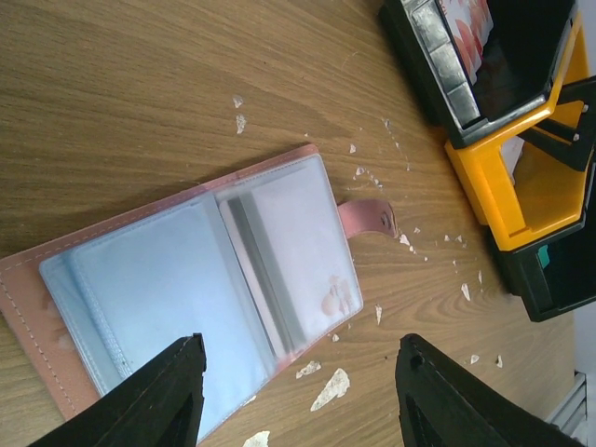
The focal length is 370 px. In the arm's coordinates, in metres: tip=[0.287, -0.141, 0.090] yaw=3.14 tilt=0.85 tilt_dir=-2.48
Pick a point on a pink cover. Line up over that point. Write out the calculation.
Pink cover: pixel (30, 311)
Going straight down, the gripper lands at: (183, 318)
Offset right in the image: about -0.050 m
Offset up in the image: about 0.009 m
Image right, in the arm's axes = (cos(yaw), sin(yaw)) = (cos(3.14), sin(3.14)) = (-1.000, 0.002)
Image up, in the arm's axes = (-sin(yaw), cos(yaw)) = (-0.002, -1.000)
Move = offset right * image right + offset up * image up = -0.050 * (-1.000, 0.002) + 0.009 * (-0.002, -1.000) = (0.050, -0.009) m
Target = tip + move = (0.287, -0.141) + (0.050, -0.009) = (0.337, -0.150) m
Length of the move = sqrt(0.050^2 + (-0.009)^2) = 0.051 m
Lined up to begin with (within 0.02 m)? 0.051 >= 0.02, so no
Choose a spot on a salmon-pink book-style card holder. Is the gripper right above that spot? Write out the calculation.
Salmon-pink book-style card holder: pixel (238, 260)
Going straight down, the gripper lands at: (183, 318)
Offset right in the image: about 0.027 m
Offset up in the image: about 0.023 m
Image right, in the arm's axes = (cos(yaw), sin(yaw)) = (cos(3.14), sin(3.14)) = (-1.000, 0.002)
Image up, in the arm's axes = (-sin(yaw), cos(yaw)) = (-0.002, -1.000)
Move = offset right * image right + offset up * image up = 0.027 * (-1.000, 0.002) + 0.023 * (-0.002, -1.000) = (-0.027, -0.023) m
Target = tip + move = (0.287, -0.141) + (-0.027, -0.023) = (0.260, -0.164) m
Length of the move = sqrt((-0.027)^2 + (-0.023)^2) = 0.035 m
Lined up (within 0.02 m)? 0.035 >= 0.02, so no
